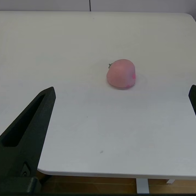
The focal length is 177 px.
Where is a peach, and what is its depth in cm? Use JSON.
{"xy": [121, 73], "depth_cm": 34.4}
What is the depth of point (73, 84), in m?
0.376
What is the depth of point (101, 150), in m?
0.273
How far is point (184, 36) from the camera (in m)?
0.499
